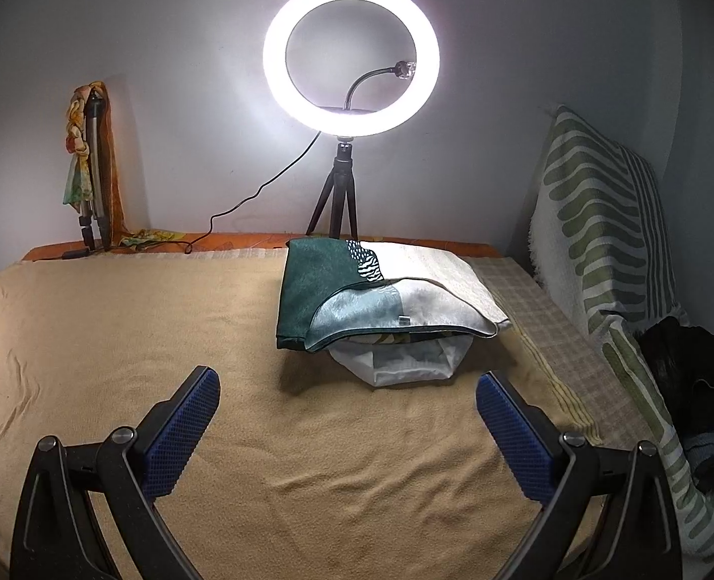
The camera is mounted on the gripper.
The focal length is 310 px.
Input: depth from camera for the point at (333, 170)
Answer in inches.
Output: 20.5 inches
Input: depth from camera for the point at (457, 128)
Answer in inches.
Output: 22.2 inches
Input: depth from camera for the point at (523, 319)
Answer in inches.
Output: 19.4 inches
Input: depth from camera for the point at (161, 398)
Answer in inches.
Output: 10.7 inches
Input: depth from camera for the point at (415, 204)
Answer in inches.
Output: 25.7 inches
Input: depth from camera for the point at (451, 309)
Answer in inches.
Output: 15.2 inches
